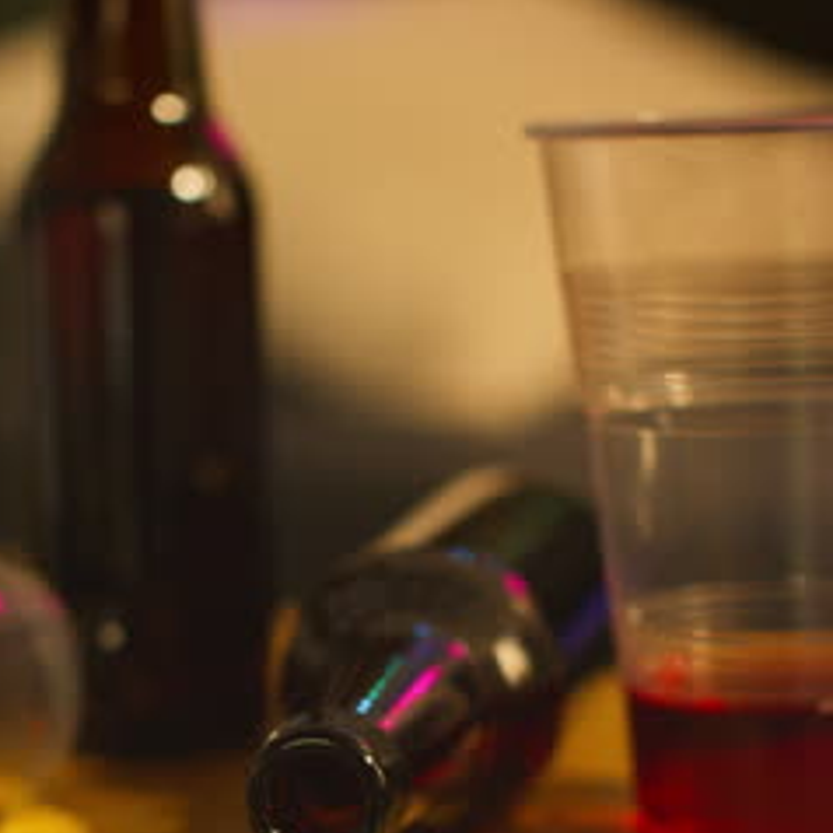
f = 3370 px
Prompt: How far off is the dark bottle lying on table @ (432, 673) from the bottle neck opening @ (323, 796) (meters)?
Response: 0.059 meters

